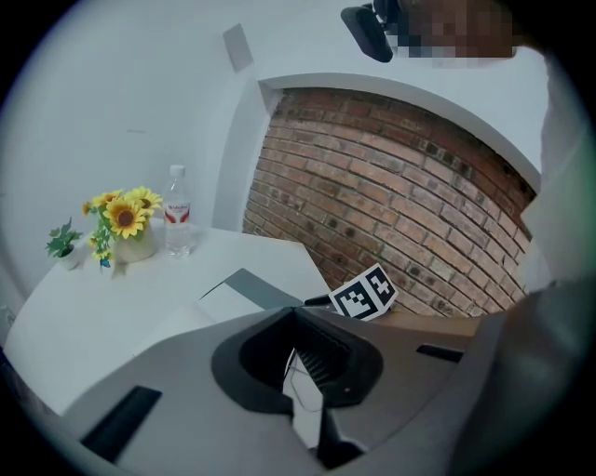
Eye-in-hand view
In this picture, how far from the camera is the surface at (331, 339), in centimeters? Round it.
6cm
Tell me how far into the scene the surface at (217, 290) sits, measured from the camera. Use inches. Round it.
11in
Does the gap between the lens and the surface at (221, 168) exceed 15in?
yes
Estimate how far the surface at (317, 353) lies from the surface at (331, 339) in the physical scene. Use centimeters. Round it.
2cm
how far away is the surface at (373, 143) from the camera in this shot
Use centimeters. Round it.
42cm
